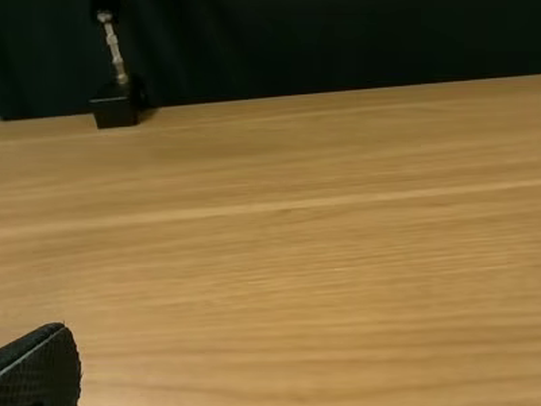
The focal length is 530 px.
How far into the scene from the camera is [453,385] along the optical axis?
0.266 meters

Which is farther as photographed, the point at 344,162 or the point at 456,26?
the point at 456,26

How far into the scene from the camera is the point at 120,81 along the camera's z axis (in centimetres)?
62.4

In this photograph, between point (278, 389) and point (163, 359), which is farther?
point (163, 359)

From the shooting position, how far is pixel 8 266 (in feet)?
1.347

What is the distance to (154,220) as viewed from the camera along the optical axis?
1.422ft

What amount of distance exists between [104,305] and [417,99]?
388 millimetres

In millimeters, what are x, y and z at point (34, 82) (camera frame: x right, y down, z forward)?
(-321, -166, 740)

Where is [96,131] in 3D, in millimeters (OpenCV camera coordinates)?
(-192, -81, 600)

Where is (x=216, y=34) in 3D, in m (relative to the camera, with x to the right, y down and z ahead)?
(-0.072, -0.227, 0.701)

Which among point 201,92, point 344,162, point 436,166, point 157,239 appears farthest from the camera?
point 201,92

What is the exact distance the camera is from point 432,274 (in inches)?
13.14

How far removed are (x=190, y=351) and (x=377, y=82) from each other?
51.7 centimetres

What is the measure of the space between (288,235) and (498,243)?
0.490 feet

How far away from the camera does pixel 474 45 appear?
68.0 centimetres

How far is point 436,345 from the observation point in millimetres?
287

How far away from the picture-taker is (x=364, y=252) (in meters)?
0.362

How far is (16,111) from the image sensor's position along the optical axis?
2.509 feet

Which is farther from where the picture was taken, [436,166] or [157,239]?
[436,166]

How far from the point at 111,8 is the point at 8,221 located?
26.5 cm

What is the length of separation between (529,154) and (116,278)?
1.150 ft

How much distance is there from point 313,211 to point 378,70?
37.2cm

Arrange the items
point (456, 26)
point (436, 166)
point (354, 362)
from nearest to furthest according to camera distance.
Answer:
point (354, 362) < point (436, 166) < point (456, 26)
